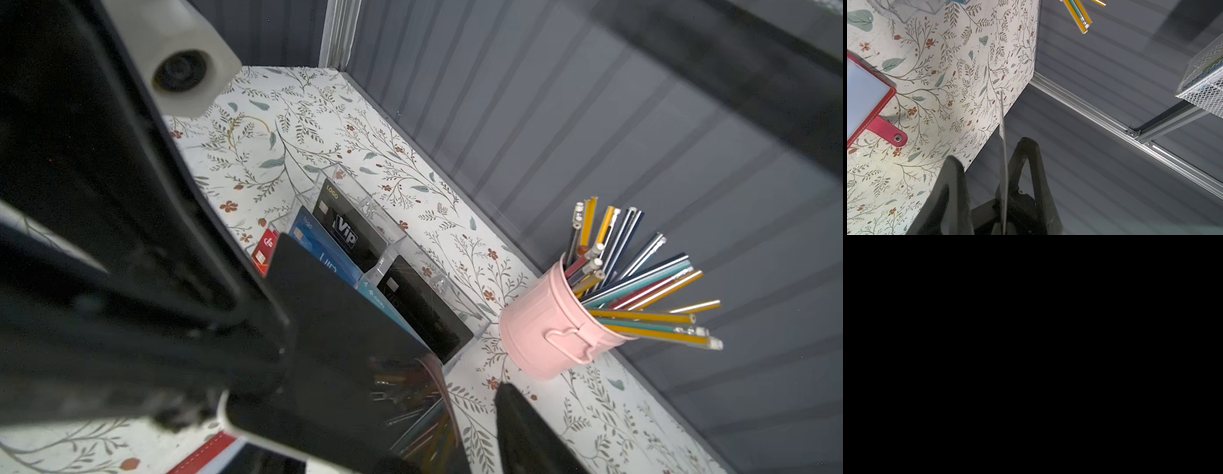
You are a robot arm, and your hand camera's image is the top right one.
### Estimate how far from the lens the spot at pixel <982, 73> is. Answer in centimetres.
43.5 cm

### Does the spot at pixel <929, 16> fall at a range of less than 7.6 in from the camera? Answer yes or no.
no

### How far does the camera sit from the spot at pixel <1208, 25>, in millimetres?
424 mm

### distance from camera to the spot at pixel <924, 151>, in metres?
0.376 m

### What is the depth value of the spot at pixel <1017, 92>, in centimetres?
73.4 cm

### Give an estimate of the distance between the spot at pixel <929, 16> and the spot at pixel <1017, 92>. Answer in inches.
19.7 in

